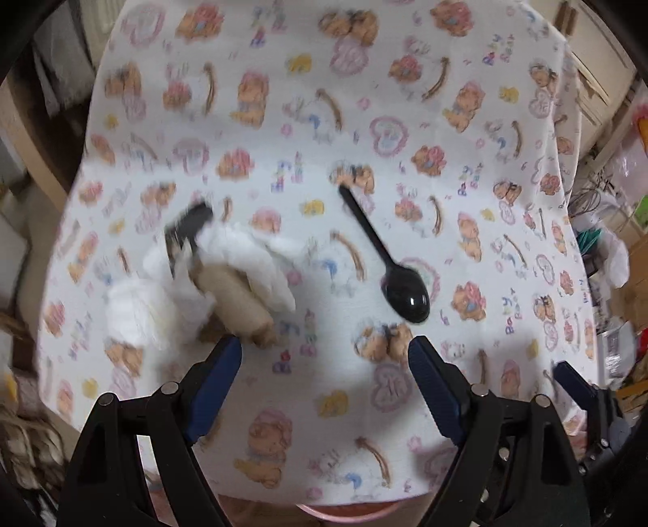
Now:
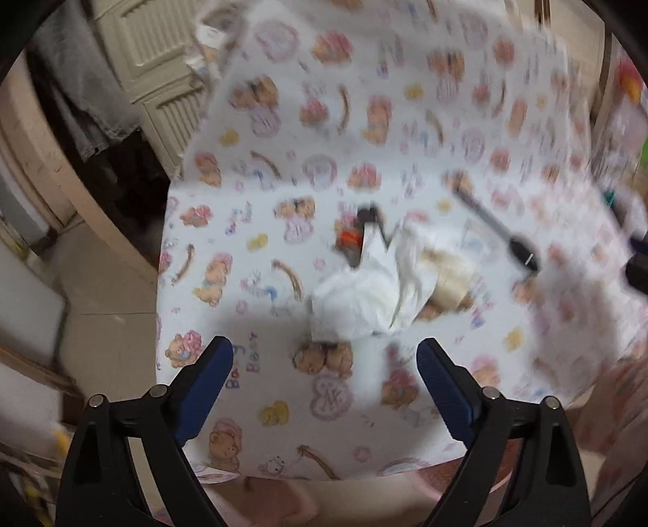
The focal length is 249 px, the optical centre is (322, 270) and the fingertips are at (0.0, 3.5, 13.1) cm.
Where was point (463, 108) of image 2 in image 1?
[375, 84]
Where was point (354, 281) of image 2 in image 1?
[135, 289]
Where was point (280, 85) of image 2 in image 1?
[144, 70]
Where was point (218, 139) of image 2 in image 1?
[103, 122]
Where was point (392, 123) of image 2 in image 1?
[270, 102]
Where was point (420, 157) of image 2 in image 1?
[308, 144]
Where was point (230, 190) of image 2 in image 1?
[121, 169]
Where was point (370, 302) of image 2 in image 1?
[146, 314]
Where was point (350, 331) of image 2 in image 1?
[135, 338]
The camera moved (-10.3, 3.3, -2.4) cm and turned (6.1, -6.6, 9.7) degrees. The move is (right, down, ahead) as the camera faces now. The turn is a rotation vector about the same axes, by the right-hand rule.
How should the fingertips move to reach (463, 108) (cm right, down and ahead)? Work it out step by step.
Match in image 1: (375, 84)
Lens distortion: too large to triangulate
Estimated depth ~ 17.3 cm
Right of the camera ~ 13.6 cm
Down from the camera ~ -15.6 cm
Offset = (right, down, depth) - fingertips = (13.6, -15.6, 17.3) - (0.0, 3.5, 13.1) = (13.6, -19.1, 4.2) cm
Between the fingers? no
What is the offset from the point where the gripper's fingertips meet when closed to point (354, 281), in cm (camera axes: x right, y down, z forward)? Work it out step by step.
Match in image 1: (135, 289)
Lens distortion: too large to triangulate
Estimated depth ~ 14.1 cm
Right of the camera = (x - centre x) * depth / focal length = (354 - 322) * 14.1 / 249 = 1.8 cm
Down from the camera = (y - centre y) * depth / focal length = (281 - 270) * 14.1 / 249 = 0.6 cm
Offset = (right, down, depth) - fingertips = (1.8, 0.6, 14.1) - (0.0, 3.5, 13.1) = (1.8, -2.9, 1.0) cm
Between the fingers? no
